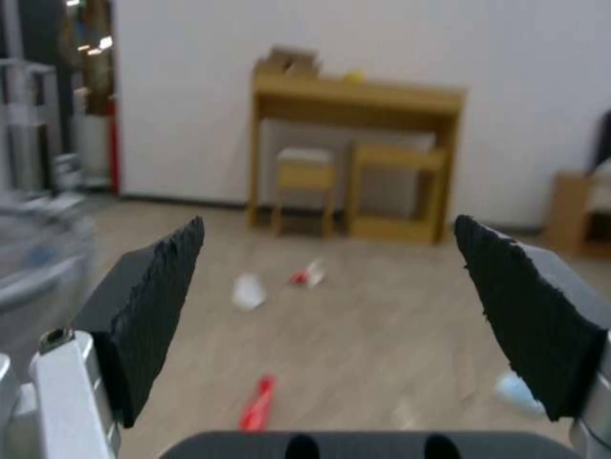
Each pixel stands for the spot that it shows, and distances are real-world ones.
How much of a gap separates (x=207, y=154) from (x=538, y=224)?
2.69 m

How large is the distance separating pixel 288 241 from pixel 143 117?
4.559 ft

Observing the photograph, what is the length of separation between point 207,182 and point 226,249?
0.88m

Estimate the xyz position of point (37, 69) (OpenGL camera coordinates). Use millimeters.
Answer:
(-1984, 866, -2277)

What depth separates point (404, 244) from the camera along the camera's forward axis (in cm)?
204.8

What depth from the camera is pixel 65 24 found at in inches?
97.84

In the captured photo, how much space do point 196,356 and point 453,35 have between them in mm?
2422

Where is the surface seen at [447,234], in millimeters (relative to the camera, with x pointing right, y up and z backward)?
(956, -39, -2106)

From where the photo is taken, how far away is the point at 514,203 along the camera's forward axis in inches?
98.25

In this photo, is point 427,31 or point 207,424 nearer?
point 207,424

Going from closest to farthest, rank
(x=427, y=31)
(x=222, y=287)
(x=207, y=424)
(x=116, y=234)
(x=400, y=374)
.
(x=207, y=424)
(x=400, y=374)
(x=222, y=287)
(x=116, y=234)
(x=427, y=31)

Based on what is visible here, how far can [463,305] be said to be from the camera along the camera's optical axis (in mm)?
1321

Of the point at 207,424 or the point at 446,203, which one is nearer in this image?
the point at 207,424

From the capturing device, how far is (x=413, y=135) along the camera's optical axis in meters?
2.41

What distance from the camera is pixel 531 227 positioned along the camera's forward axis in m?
2.52

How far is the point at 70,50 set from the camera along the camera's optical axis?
252.4 cm

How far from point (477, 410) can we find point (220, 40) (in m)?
2.30

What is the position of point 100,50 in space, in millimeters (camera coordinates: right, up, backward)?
(-1692, 1083, -2531)

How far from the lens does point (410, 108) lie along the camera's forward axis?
2019 millimetres

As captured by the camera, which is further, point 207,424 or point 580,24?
point 580,24

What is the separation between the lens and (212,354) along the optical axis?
92.0 cm

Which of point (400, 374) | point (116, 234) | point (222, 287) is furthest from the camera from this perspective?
point (116, 234)

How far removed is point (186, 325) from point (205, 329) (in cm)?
6.8
